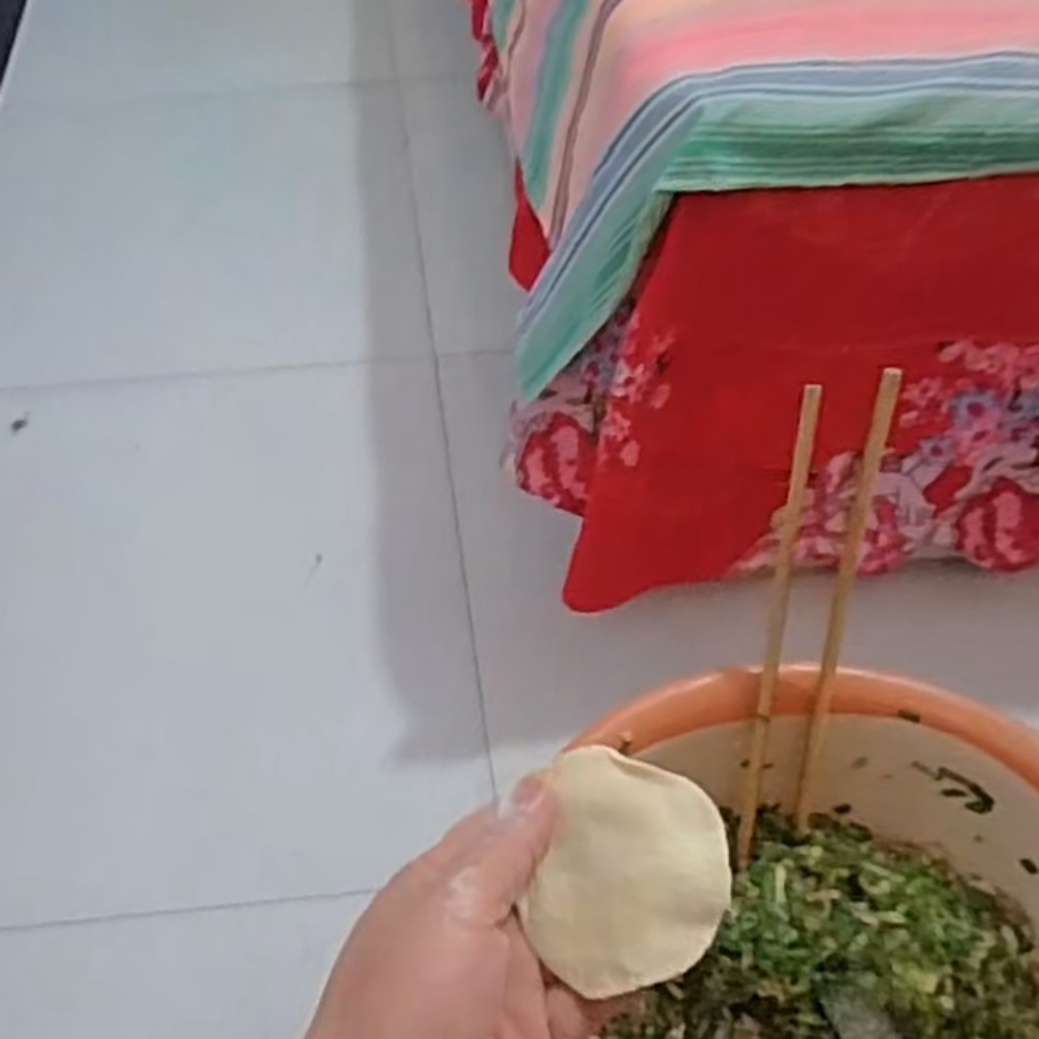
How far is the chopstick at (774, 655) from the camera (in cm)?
43.7
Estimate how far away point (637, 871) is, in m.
0.303
